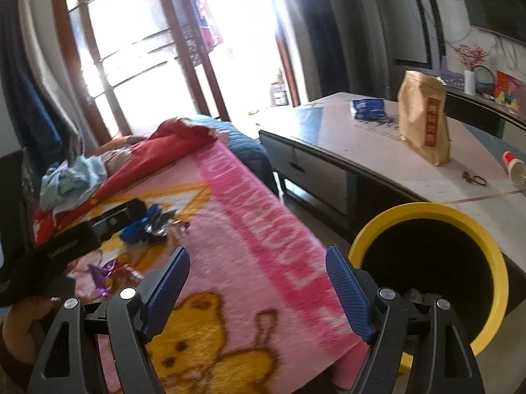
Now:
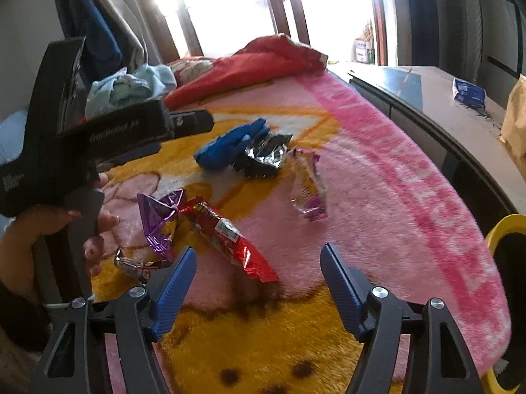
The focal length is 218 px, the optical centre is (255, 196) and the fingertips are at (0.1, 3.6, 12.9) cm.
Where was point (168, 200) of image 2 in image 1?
[107, 266]
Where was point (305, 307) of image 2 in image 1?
[179, 311]
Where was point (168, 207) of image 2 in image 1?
[107, 270]
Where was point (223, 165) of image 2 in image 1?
[136, 240]
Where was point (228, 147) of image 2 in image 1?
[134, 228]
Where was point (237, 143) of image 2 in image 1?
[139, 224]
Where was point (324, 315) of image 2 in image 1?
[187, 315]
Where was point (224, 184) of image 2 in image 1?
[138, 251]
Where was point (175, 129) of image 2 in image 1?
[107, 233]
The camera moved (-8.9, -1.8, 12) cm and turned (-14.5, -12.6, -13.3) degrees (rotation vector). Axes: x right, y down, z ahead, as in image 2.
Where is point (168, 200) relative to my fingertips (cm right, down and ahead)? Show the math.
In image 1: (107, 266)
Lens distortion: too large to triangulate
Depth ≈ 21.0 cm
Right of the camera ≈ -8.9 cm
Down from the camera ≈ 0.4 cm
From the fingertips = (right, down, depth) - fingertips = (-8.9, 0.4, 21.0) - (0.1, 3.6, 12.9) = (-9.0, -3.2, 8.1) cm
If I closed now, would that point be between the fingertips? no
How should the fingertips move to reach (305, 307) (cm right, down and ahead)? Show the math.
In image 1: (179, 311)
Lens distortion: too large to triangulate
Depth ≈ 12.6 cm
Right of the camera ≈ 3.3 cm
Down from the camera ≈ 7.2 cm
From the fingertips = (right, down, depth) - fingertips = (3.3, 7.2, 12.6) - (0.1, 3.6, 12.9) = (3.2, 3.6, -0.3) cm
If I closed now, would that point be between the fingertips? no
